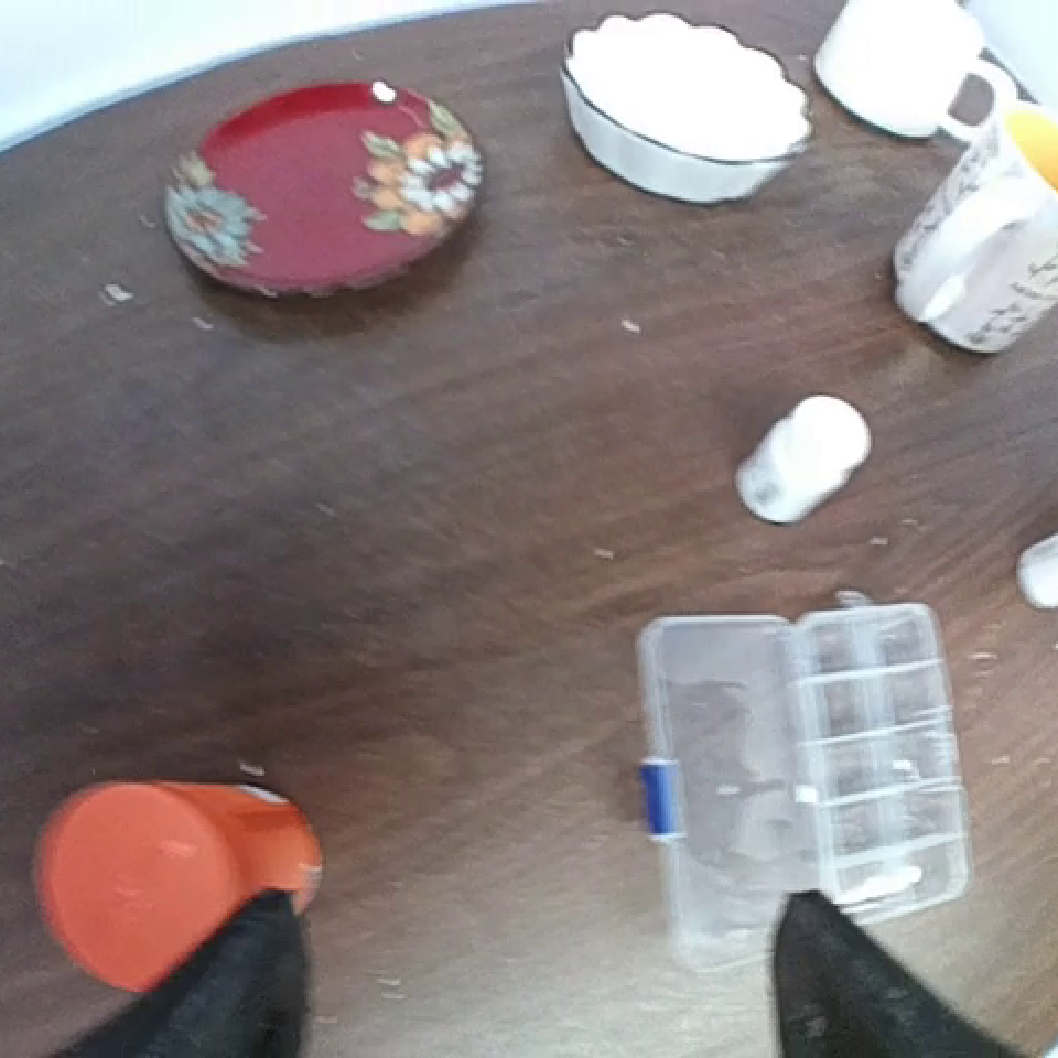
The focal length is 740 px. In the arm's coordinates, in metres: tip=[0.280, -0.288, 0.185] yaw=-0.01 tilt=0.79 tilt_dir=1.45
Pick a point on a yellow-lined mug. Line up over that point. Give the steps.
Yellow-lined mug: pixel (1030, 210)
Spot straight below the gripper: (486, 862)
Offset right in the image ~ 0.226 m
Offset up in the image ~ 0.251 m
Image right, in the arm's axes = (cos(yaw), sin(yaw)) = (cos(-0.01), sin(-0.01)) = (1.000, -0.010)
Image up, in the arm's axes = (-sin(yaw), cos(yaw)) = (0.010, 1.000)
Move = offset right * image right + offset up * image up = 0.226 * (1.000, -0.010) + 0.251 * (0.010, 1.000) = (0.229, 0.249) m
Goal = tip + move = (0.280, -0.288) + (0.229, 0.249) = (0.509, -0.039) m
Distance to move = sqrt(0.229**2 + 0.249**2) = 0.338 m
Already lined up (within 0.02 m)? 0.338 >= 0.02, so no
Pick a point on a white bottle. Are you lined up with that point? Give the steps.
White bottle: pixel (810, 452)
Spot straight below the gripper: (486, 862)
Offset right in the image ~ 0.113 m
Offset up in the image ~ 0.143 m
Image right, in the arm's axes = (cos(yaw), sin(yaw)) = (cos(-0.01), sin(-0.01)) = (1.000, -0.010)
Image up, in the arm's axes = (-sin(yaw), cos(yaw)) = (0.010, 1.000)
Move = offset right * image right + offset up * image up = 0.113 * (1.000, -0.010) + 0.143 * (0.010, 1.000) = (0.114, 0.142) m
Goal = tip + move = (0.280, -0.288) + (0.114, 0.142) = (0.394, -0.146) m
Distance to move = sqrt(0.114**2 + 0.142**2) = 0.182 m
Lined up (within 0.02 m)? 0.182 >= 0.02, so no
